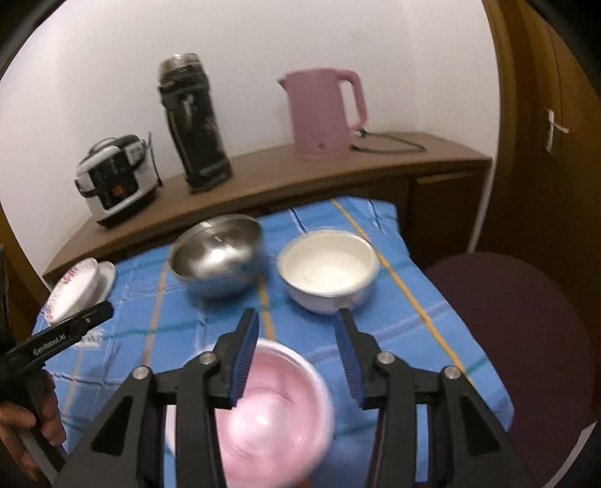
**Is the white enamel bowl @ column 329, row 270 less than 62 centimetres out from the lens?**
yep

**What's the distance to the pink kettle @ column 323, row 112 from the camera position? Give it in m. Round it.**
0.45 metres

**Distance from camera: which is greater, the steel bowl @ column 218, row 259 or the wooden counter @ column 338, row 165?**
the wooden counter

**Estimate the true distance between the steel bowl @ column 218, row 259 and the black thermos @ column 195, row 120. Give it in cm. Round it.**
31 centimetres

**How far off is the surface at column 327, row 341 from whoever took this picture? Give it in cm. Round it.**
21 centimetres

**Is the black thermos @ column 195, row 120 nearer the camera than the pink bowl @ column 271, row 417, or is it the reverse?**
the pink bowl

